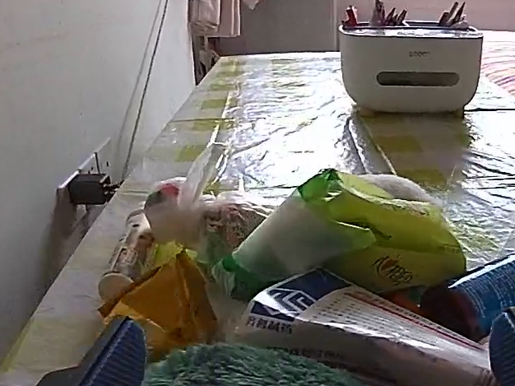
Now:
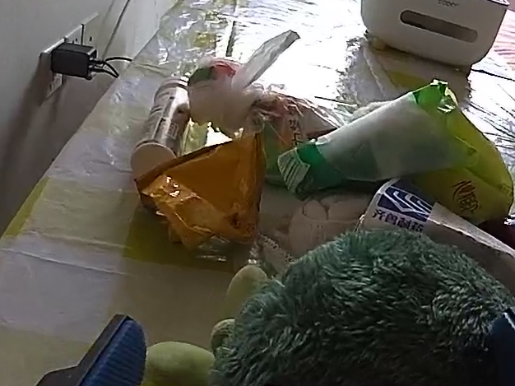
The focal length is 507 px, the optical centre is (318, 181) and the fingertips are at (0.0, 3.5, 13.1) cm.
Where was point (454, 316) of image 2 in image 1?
out of view
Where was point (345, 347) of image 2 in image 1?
out of view
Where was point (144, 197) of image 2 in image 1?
[106, 324]
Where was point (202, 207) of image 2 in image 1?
[148, 327]
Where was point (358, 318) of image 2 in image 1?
out of view
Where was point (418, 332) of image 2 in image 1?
out of view
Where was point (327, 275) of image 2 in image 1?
out of view
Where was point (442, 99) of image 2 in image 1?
[327, 188]
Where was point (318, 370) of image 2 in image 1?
out of view
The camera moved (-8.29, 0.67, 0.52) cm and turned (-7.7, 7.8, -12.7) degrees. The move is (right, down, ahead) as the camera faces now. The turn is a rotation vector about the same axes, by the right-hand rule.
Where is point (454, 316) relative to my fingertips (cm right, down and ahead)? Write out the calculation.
Same point in image 1: out of view, so can't triangulate
Estimated depth ≈ 11.6 cm
Right of the camera ≈ 3.3 cm
Down from the camera ≈ 3.3 cm
From the fingertips = (right, down, depth) − fingertips = (3.3, 3.3, 11.6) − (0.0, 3.5, 13.1) = (3.3, -0.2, -1.5) cm
If I closed now, would that point be between the fingertips? maybe
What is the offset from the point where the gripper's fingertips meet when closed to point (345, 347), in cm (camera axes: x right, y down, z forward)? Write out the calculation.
Same point in image 1: out of view, so can't triangulate
Estimated depth ≈ 11.2 cm
Right of the camera = (x − centre x) × depth / focal length = (345 − 318) × 11.2 / 507 = 0.6 cm
Down from the camera = (y − centre y) × depth / focal length = (347 − 181) × 11.2 / 507 = 3.7 cm
From the fingertips = (right, down, depth) − fingertips = (0.6, 3.7, 11.2) − (0.0, 3.5, 13.1) = (0.6, 0.2, -1.9) cm
If I closed now, would that point be between the fingertips? yes
